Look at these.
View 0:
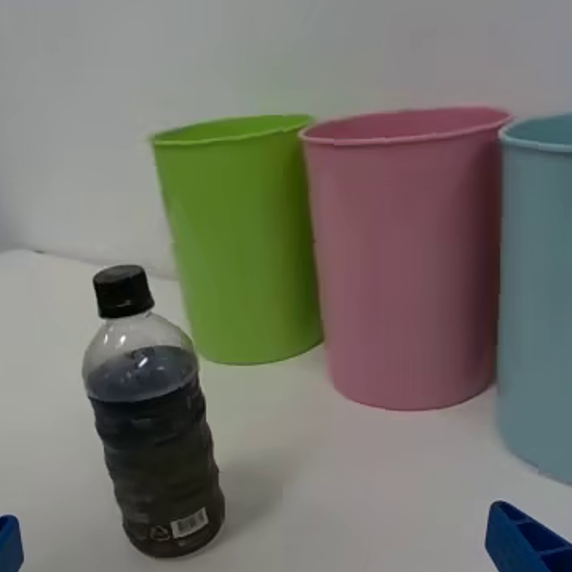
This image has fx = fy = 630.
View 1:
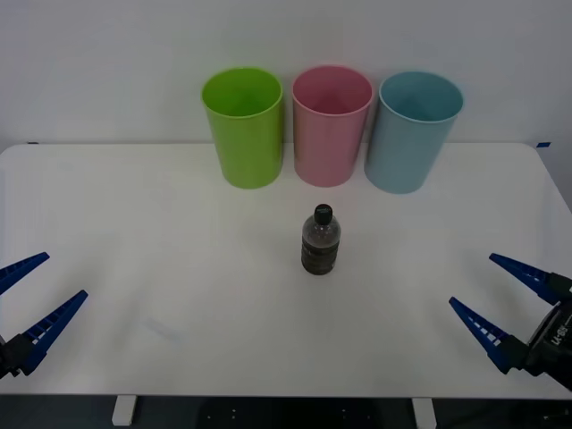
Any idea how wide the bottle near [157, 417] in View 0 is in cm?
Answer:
6.6 cm
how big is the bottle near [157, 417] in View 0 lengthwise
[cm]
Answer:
18.6 cm
